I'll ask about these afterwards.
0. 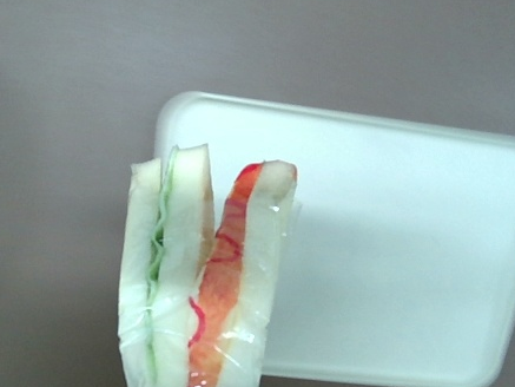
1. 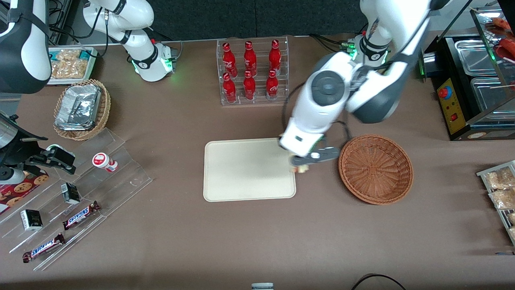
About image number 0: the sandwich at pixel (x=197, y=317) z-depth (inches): 5
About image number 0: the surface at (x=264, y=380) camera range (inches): 18
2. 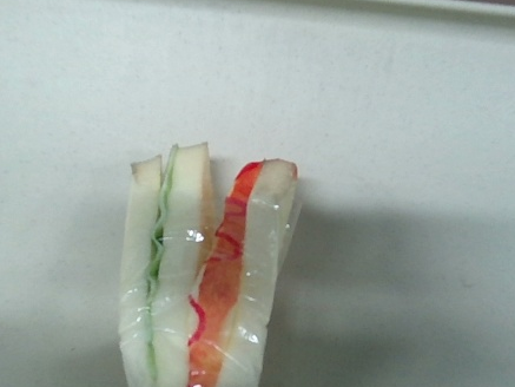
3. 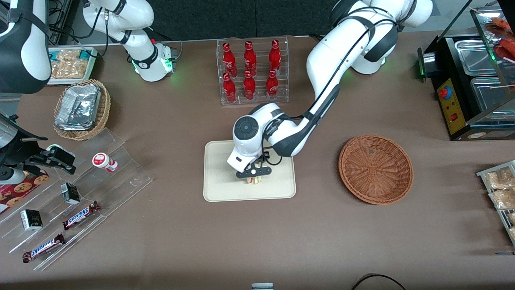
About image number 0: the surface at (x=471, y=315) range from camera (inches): 19
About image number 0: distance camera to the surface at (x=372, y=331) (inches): 18
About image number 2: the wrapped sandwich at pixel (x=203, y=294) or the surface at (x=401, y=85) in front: wrapped sandwich at pixel (x=203, y=294)
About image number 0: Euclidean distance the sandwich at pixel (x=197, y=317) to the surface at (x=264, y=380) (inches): 15
